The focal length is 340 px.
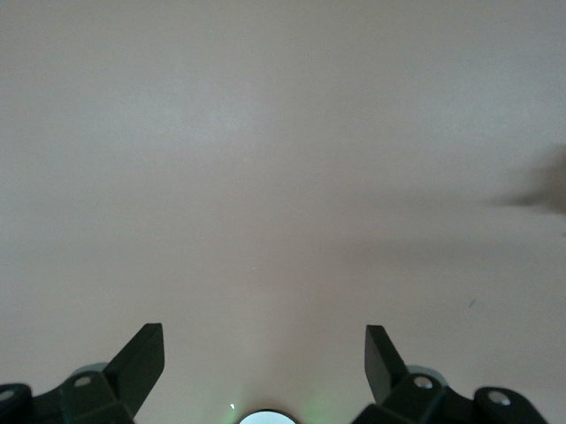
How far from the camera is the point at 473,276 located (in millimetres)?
622

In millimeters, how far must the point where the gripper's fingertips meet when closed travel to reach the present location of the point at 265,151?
473

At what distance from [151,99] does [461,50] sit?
1.728ft

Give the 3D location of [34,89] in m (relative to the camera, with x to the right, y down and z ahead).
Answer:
(-0.450, -0.226, 0.607)

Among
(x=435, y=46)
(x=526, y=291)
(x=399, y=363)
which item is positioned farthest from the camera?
(x=526, y=291)

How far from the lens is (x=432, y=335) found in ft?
2.124

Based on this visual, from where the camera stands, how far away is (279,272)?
64.3 cm

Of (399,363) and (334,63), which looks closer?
(399,363)

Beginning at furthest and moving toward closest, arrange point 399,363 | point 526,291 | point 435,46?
point 526,291, point 435,46, point 399,363

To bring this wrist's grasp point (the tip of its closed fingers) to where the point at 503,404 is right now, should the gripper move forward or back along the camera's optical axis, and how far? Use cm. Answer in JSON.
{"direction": "back", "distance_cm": 7.2}

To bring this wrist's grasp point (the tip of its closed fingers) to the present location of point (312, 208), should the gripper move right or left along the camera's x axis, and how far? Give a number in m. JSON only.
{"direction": "right", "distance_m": 0.058}

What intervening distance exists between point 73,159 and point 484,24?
2.432ft

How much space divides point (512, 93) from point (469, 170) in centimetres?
14.1

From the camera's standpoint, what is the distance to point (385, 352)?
0.124m

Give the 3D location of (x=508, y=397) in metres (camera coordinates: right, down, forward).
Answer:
(0.062, 0.051, 0.095)

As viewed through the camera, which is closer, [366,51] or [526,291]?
[366,51]

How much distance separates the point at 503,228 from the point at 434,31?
35.6 centimetres

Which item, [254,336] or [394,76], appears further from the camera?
[254,336]

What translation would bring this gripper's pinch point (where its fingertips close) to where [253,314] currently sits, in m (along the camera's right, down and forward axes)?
(-0.052, 0.128, 0.497)

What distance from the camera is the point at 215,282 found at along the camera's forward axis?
2.146 ft

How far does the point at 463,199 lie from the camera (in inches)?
23.52

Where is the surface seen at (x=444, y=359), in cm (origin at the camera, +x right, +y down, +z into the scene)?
(30.5, 27.6, 65.5)

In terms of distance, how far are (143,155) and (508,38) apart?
25.30 inches

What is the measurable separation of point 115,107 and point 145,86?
6.8cm

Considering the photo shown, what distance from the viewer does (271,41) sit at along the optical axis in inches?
22.37

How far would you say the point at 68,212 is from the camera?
64.6 cm

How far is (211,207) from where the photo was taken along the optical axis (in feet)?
2.058
